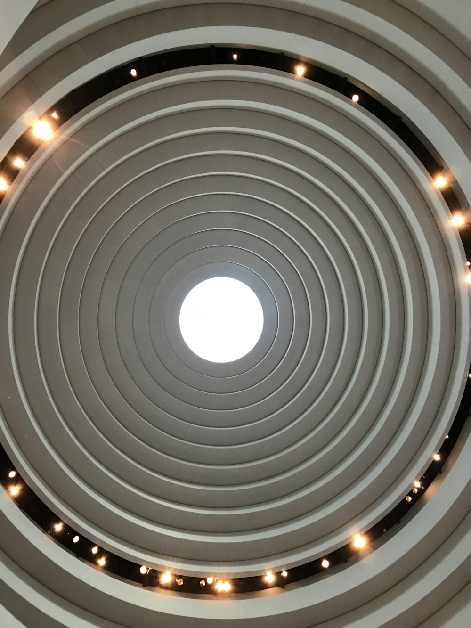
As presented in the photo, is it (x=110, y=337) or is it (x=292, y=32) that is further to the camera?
(x=110, y=337)

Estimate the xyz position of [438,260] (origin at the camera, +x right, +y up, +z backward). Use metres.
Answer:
(6.79, 1.79, -12.51)

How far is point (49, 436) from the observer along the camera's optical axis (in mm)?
12945

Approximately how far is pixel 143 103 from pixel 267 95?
3.99 meters

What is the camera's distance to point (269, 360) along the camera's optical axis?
15516 mm

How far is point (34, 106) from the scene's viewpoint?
10.1 meters

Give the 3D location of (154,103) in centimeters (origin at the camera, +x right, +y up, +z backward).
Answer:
(-254, 660, -1177)

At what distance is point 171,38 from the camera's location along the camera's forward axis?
10430 millimetres

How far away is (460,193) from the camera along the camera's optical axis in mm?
11672

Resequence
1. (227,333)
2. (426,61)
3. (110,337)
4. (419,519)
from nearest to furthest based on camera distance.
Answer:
1. (426,61)
2. (419,519)
3. (110,337)
4. (227,333)

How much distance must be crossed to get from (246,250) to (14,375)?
931cm

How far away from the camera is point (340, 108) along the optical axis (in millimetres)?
12133

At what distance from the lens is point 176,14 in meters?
10.3

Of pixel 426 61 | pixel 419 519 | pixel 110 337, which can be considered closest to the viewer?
pixel 426 61

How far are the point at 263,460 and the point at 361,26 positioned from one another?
14.7 m

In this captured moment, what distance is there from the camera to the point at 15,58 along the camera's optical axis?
922 centimetres

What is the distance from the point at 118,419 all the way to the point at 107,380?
1580 millimetres

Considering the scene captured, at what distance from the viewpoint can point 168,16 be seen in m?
10.2

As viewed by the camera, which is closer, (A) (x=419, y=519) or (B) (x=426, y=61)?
(B) (x=426, y=61)

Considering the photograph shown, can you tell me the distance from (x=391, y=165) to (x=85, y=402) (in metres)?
13.6

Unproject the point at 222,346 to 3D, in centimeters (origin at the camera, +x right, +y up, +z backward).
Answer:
(-59, -145, -1691)

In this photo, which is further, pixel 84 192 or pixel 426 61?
pixel 84 192

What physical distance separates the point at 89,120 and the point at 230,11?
5.16 meters
